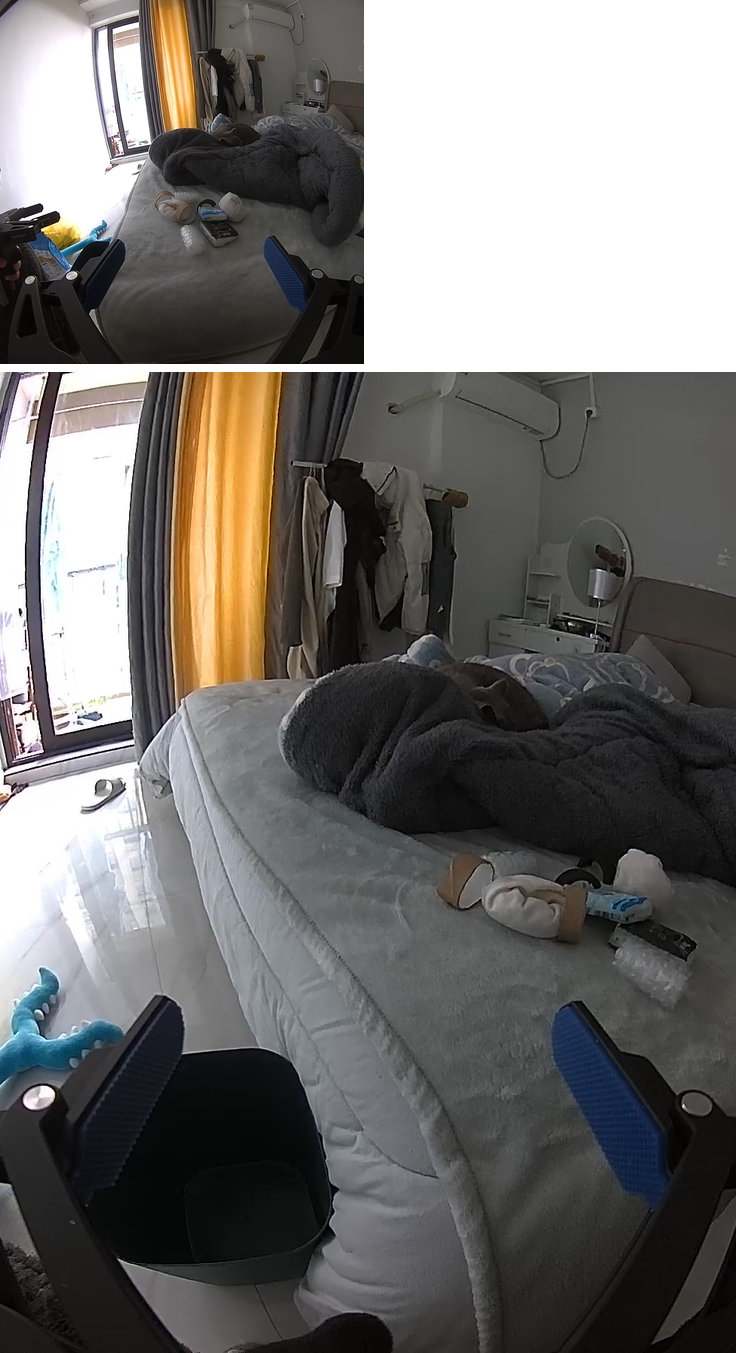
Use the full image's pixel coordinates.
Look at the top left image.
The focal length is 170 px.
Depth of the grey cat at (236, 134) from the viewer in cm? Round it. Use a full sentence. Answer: Measured from the camera, the grey cat at (236, 134) is 70 centimetres away.
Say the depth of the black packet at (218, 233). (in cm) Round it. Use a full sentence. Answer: The camera sees the black packet at (218, 233) at a depth of 31 centimetres.
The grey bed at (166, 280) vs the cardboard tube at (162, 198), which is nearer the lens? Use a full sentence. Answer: In this photo, of the grey bed at (166, 280) and the cardboard tube at (162, 198), the one closer to the camera is the grey bed.
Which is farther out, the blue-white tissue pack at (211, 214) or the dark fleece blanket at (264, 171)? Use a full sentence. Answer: Of the blue-white tissue pack at (211, 214) and the dark fleece blanket at (264, 171), the one sitting further away is the dark fleece blanket.
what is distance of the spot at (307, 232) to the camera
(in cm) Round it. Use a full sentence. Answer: The distance from the camera to the spot at (307, 232) is 29 centimetres.
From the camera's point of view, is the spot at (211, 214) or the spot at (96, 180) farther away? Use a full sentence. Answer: Of the spot at (96, 180) and the spot at (211, 214), the one farther from the camera is the spot at (96, 180).
